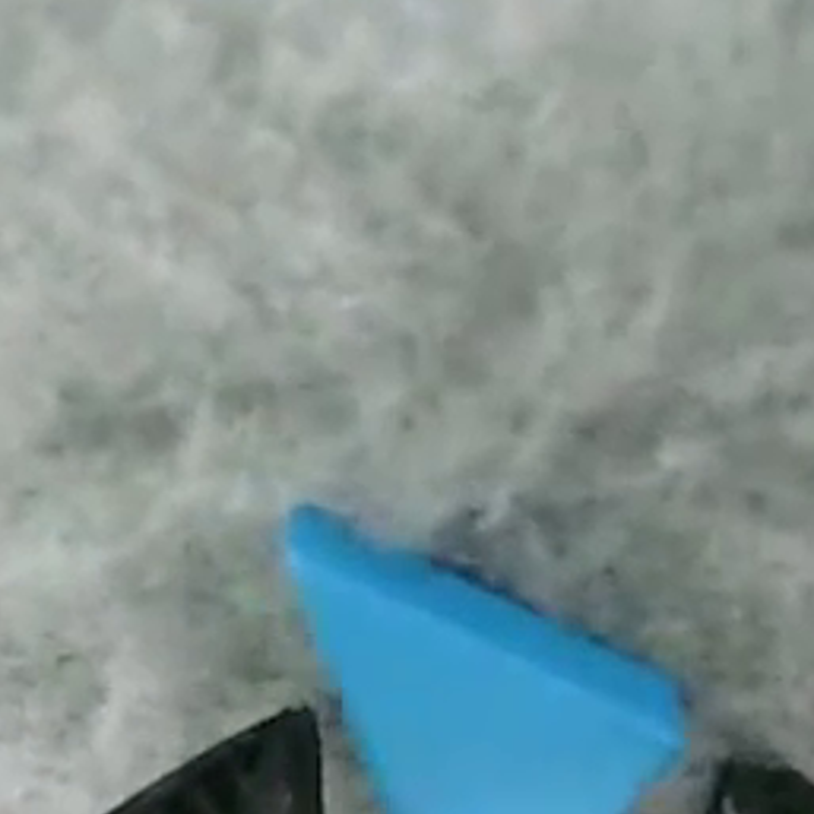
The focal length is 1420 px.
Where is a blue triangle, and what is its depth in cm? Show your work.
Pixel: (486, 730)
Edge pixels: (359, 749), (617, 652)
Size in the image = sqrt((617 - 359)^2 + (749 - 652)^2) = 276 px
Physical size ≈ 2.2 cm
Distance from the camera = focal length * physical size / size in the image = 1420 * 2.2 / 276 = 11.3 cm
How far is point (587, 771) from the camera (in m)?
0.111
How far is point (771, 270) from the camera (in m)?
0.095
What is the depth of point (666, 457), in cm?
10.4
